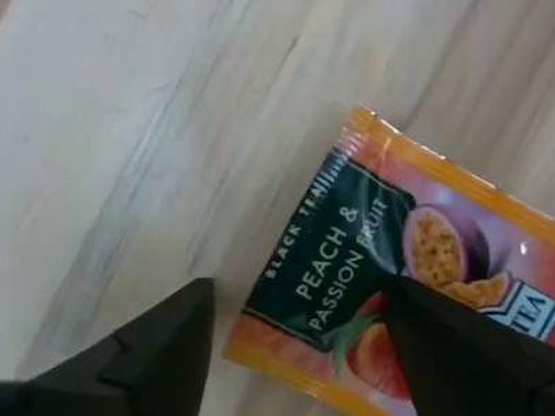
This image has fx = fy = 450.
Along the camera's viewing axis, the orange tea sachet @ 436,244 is 0.101 m out.
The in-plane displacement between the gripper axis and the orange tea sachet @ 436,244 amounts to 0.029 m to the right and 0.016 m up.
